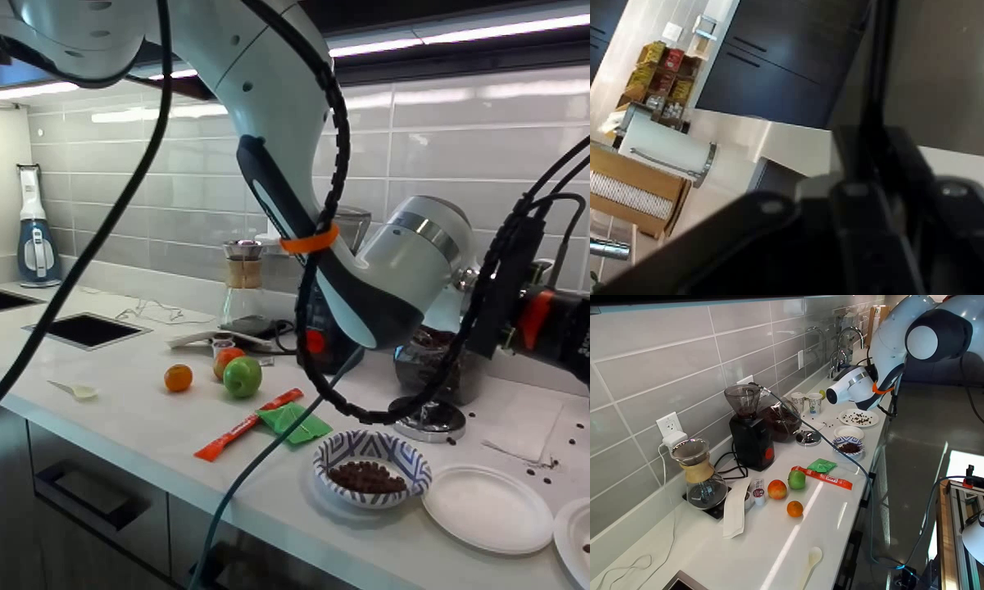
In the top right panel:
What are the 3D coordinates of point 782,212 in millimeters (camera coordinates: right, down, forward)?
(-1, 13, 120)

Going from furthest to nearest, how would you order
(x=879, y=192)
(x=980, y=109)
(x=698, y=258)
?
(x=980, y=109)
(x=879, y=192)
(x=698, y=258)

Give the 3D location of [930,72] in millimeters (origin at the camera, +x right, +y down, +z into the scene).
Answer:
(723, -385, 3028)

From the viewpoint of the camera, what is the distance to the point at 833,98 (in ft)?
12.642

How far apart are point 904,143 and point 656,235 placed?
86.38 inches

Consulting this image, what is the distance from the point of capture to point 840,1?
3.883 meters

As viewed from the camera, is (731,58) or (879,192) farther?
(731,58)

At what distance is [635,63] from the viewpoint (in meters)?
3.986

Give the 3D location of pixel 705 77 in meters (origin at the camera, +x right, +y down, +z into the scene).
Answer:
(-0.510, -0.443, 3.685)

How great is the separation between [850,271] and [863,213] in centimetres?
2.6

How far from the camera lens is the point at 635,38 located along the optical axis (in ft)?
13.096

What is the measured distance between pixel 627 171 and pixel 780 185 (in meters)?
1.292

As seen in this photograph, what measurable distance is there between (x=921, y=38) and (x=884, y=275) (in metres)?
3.330

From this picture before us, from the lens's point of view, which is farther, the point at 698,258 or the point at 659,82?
the point at 659,82

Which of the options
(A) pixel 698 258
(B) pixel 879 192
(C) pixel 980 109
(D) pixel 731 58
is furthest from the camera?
(D) pixel 731 58

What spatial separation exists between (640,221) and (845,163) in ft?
7.213

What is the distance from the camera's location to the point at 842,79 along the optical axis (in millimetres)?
3869

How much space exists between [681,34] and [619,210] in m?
2.085

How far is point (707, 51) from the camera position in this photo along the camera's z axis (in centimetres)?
374.7

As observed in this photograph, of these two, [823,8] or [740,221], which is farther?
[823,8]

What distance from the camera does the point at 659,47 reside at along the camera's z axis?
12.422 ft

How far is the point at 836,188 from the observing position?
132mm

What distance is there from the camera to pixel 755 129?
1596mm
